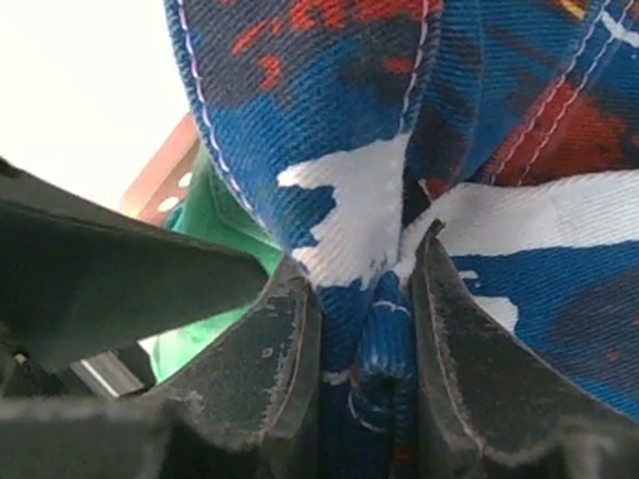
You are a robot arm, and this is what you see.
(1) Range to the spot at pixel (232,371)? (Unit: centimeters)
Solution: Approx. 8.7 centimeters.
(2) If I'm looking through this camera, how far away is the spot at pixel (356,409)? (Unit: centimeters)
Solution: Approx. 10.5 centimeters.
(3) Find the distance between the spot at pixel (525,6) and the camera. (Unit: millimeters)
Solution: Approx. 169 millimeters.
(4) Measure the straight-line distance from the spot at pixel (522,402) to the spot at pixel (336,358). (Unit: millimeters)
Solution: Approx. 38 millimeters.
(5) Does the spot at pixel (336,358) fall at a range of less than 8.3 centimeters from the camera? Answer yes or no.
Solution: No.
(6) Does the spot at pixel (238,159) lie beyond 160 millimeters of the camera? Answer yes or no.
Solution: No.
